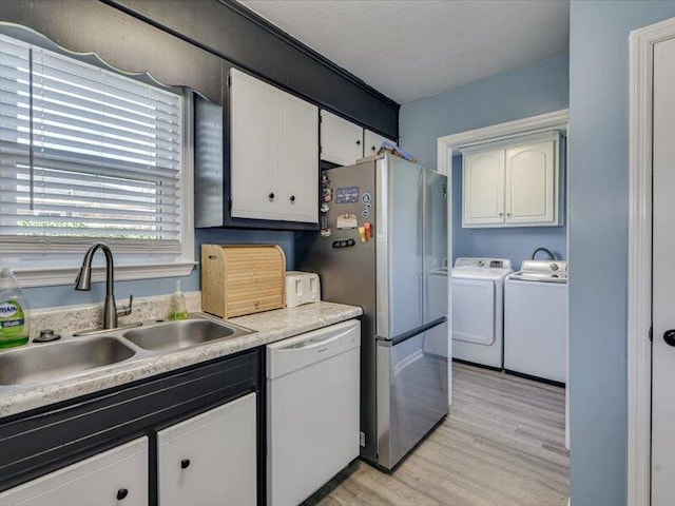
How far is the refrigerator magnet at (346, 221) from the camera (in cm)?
206.4
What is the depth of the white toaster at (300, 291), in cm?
209.4
